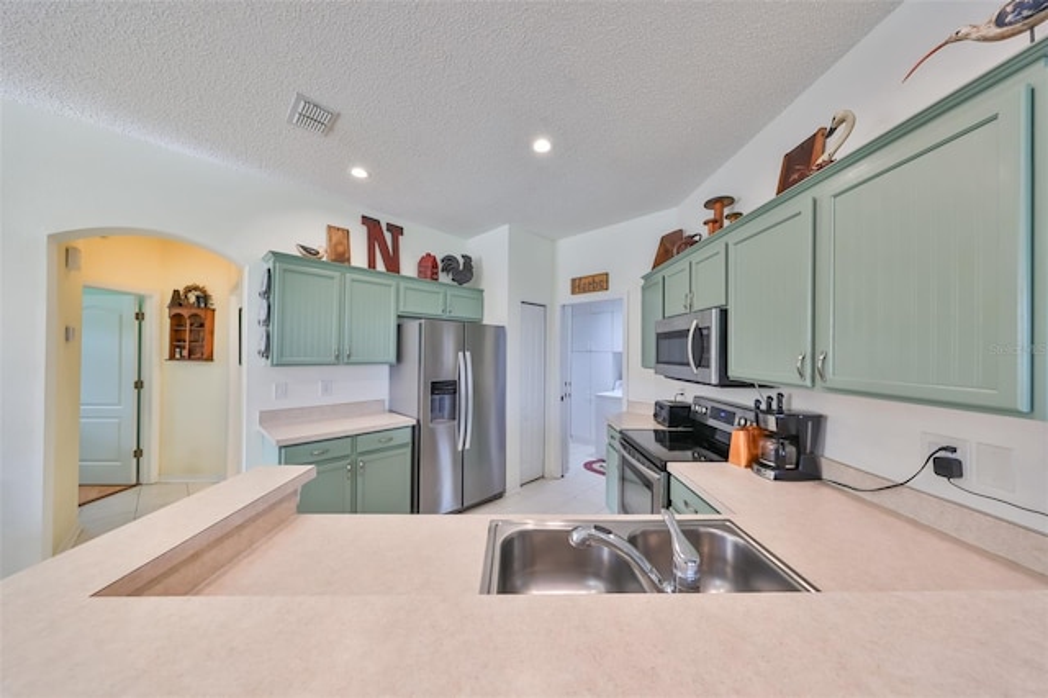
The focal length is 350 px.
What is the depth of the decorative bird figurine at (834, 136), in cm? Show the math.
Opposite edges: (846, 109), (823, 168)
Actual span ≈ 25.1 cm
Span in the image = sqrt((846 - 823)^2 + (168 - 109)^2) = 63 px
Depth = focal length * actual span / span in the image = 350 * 25.1 / 63 = 139.4 cm
